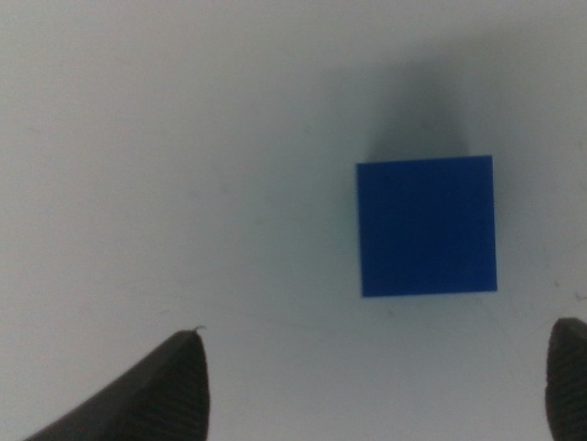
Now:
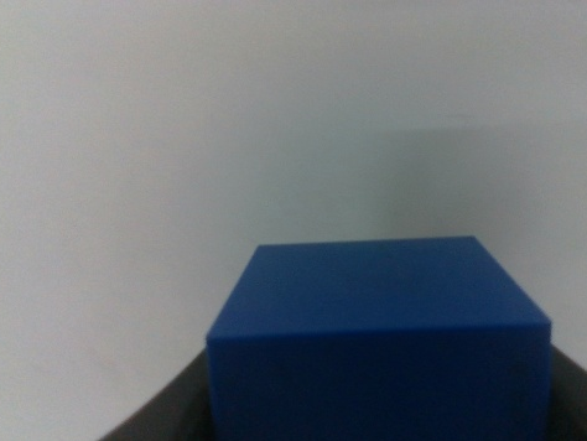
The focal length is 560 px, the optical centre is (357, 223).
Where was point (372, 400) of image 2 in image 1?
moved
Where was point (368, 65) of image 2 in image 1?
out of view
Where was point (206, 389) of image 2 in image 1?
on the gripper
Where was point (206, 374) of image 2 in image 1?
on the gripper
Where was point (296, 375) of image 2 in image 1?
moved
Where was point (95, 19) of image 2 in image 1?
out of view
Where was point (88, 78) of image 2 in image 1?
out of view
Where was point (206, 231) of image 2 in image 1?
[545, 101]
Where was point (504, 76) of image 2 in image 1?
out of view
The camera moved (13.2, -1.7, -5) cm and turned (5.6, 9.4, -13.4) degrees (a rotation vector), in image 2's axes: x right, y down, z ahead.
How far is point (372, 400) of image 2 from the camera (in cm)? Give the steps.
Match in image 1: it moved, so can't triangulate
Depth ~ 8.9 cm
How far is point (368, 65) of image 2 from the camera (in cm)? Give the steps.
Match in image 1: out of view, so can't triangulate
Depth ~ 32.0 cm
